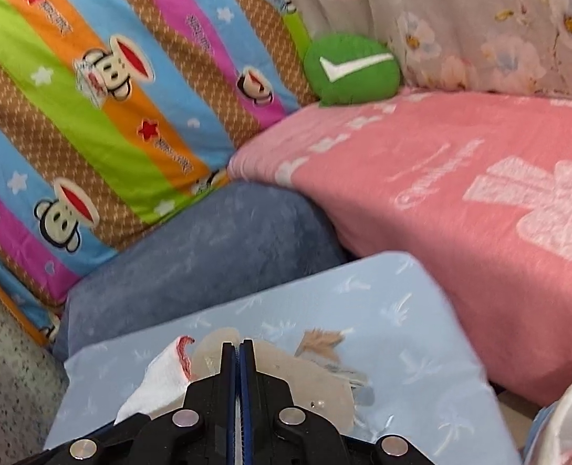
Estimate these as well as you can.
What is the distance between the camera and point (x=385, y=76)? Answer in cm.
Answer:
I'd say 104.7 centimetres.
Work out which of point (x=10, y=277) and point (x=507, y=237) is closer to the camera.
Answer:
It looks like point (x=507, y=237) is nearer.
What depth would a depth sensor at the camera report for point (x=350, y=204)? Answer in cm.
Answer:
It's about 62.3 centimetres away.
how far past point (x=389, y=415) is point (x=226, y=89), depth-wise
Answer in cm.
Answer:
Point (x=226, y=89) is farther by 69.8 centimetres.
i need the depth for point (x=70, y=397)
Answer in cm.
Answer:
About 45.6 centimetres.
